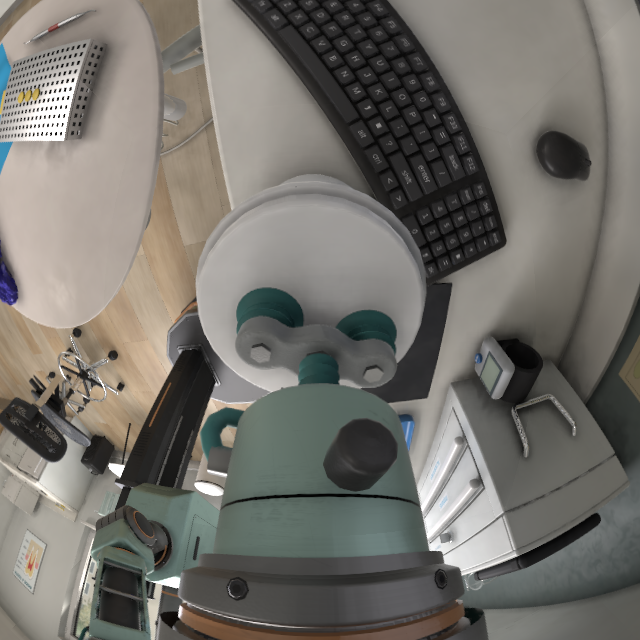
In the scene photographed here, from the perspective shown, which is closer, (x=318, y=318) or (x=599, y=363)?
(x=318, y=318)

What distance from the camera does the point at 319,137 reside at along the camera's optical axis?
0.233m

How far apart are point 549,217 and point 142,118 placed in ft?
1.656

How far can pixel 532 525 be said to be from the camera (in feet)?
0.628

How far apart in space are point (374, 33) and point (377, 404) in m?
0.307

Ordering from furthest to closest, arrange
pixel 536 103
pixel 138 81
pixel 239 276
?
1. pixel 536 103
2. pixel 138 81
3. pixel 239 276

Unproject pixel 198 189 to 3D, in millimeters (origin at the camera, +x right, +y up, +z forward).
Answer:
(-508, 546, 986)

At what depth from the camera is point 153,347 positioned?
143.5cm

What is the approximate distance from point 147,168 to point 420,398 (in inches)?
19.89

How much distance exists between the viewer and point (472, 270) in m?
0.312

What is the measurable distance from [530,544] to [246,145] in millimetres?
544

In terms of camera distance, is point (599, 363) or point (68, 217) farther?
point (599, 363)

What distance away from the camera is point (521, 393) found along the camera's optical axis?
326mm

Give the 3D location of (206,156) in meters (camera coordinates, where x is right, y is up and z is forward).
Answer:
(-0.459, 0.661, 0.913)

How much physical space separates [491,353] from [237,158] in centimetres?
40.7

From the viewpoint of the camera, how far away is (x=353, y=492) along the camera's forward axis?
0.044 metres

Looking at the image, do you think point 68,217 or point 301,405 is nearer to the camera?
point 301,405

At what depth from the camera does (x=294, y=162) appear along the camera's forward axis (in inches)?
9.72

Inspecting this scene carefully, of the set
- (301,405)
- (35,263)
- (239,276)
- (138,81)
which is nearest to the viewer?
(301,405)

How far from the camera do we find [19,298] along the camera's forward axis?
288 millimetres

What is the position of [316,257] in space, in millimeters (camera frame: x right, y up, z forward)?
(-1, 26, 114)

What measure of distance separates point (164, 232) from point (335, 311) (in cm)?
125.4

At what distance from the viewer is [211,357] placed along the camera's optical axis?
1142 millimetres
